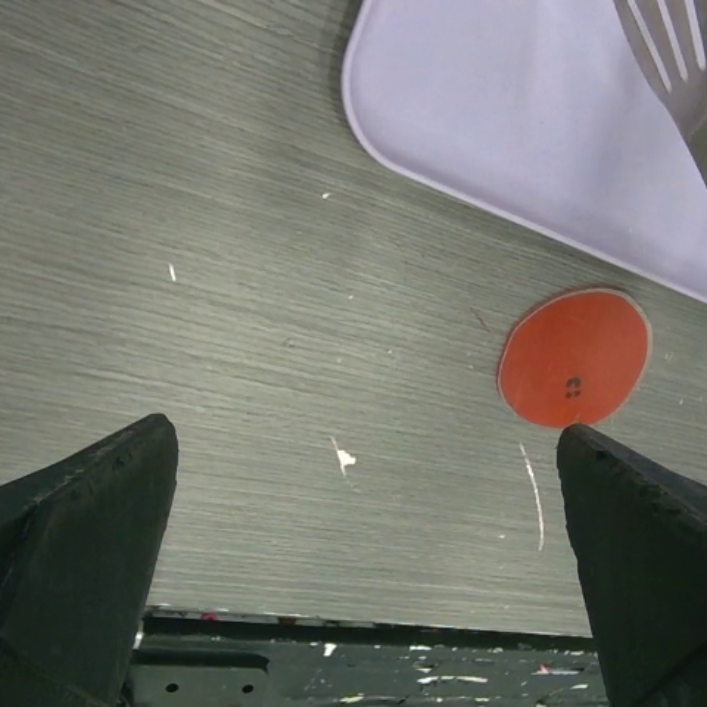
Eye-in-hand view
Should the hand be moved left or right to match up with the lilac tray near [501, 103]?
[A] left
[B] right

B

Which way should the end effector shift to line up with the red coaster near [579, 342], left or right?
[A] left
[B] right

B

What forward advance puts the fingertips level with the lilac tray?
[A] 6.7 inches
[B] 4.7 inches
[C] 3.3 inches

A

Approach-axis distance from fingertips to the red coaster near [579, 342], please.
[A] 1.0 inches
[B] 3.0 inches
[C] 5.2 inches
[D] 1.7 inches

C

